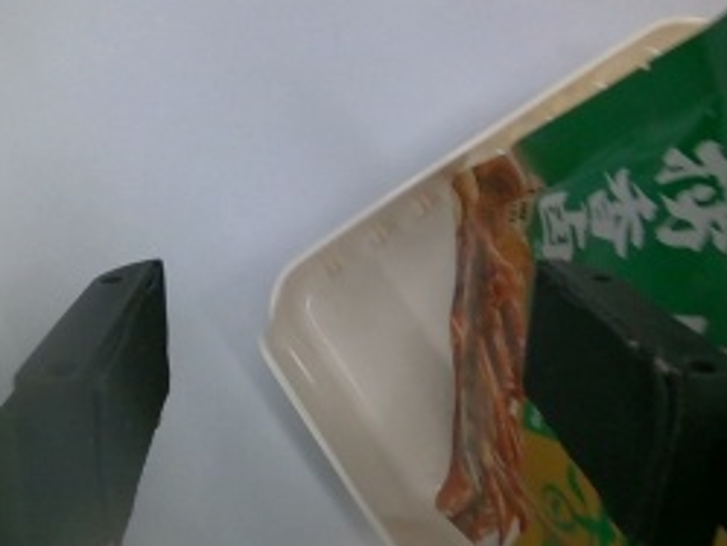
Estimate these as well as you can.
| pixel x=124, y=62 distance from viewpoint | 0.32 m |
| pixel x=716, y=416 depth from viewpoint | 0.07 m |
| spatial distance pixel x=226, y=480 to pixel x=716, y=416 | 0.28 m |
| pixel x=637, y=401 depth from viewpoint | 0.08 m |
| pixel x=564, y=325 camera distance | 0.09 m |
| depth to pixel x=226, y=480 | 0.31 m |
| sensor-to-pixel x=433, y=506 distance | 0.31 m |
